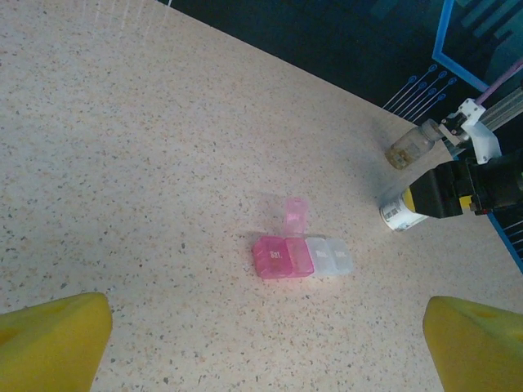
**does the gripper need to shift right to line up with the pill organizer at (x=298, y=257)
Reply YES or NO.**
YES

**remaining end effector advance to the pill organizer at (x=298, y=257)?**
18.8 centimeters

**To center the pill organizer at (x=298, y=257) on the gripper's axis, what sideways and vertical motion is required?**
right: 3.2 centimeters / down: 12.6 centimeters

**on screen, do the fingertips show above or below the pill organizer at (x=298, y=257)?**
below

